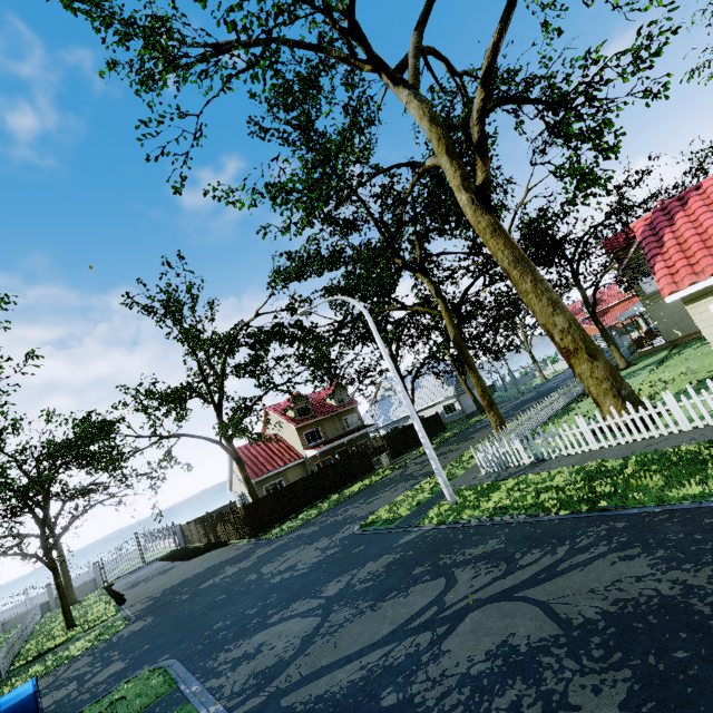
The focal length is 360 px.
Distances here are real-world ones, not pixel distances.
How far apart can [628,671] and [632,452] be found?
6875mm

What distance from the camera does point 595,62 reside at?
48.3 ft

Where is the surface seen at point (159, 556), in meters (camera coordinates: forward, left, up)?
(39.00, 21.51, -21.88)

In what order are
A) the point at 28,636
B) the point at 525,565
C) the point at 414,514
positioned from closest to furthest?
the point at 525,565 → the point at 414,514 → the point at 28,636

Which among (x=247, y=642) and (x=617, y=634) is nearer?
(x=617, y=634)

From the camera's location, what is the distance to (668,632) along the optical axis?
4094mm

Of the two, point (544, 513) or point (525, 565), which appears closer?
point (525, 565)

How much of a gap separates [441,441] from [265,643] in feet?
81.8

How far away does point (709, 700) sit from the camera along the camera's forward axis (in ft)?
10.7

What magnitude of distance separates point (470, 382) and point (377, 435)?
16082 mm

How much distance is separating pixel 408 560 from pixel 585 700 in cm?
584

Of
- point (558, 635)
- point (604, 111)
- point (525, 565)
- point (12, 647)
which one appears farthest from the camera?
point (12, 647)

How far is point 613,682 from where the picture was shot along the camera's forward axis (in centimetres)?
381

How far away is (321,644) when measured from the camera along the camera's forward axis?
7082 millimetres

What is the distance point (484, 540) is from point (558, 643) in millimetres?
3969

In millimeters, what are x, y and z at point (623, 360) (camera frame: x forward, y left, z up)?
(24672, -18465, -270)

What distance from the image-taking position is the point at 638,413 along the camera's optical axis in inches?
397

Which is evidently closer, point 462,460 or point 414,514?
point 414,514

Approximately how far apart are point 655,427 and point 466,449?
12.2m

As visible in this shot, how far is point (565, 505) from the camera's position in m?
8.27

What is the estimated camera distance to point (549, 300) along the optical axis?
12531mm

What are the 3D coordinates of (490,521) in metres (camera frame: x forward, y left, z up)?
(9.48, -3.57, -4.40)

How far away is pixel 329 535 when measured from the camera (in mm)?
15570
